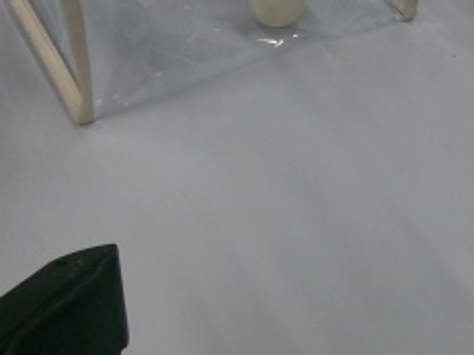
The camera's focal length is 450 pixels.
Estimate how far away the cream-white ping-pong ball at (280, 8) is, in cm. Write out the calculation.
Actual span ≈ 3.5 cm
Edge pixels: (253, 8), (302, 8)
Span in the image = 302 − 253 = 49 px
Depth = focal length × actual span / span in the image = 450 × 3.5 / 49 = 32.1 cm
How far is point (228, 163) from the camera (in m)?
0.253
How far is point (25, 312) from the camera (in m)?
0.062
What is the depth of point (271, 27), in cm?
30.9
